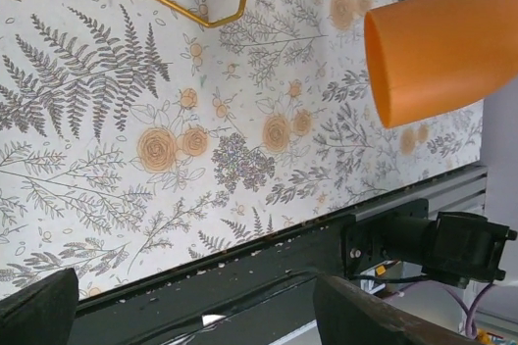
What's the distance between the gripper's fingertips and the floral cloth near (35, 132)?
A) 30.0 inches B) 20.1 inches C) 9.0 inches D) 13.5 inches
C)
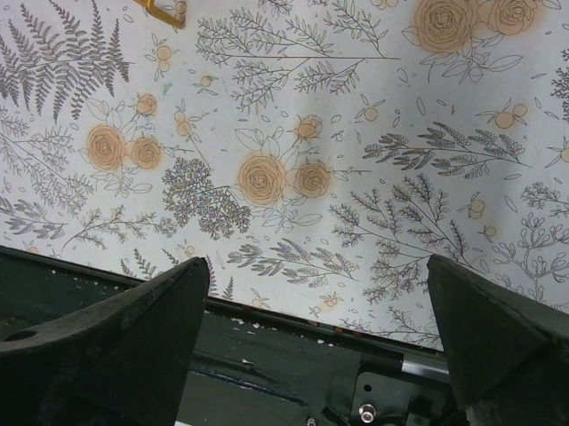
What's the distance between the gripper's fingertips and the floral cloth near (314, 141)?
A) 6.2 inches B) 9.0 inches
A)
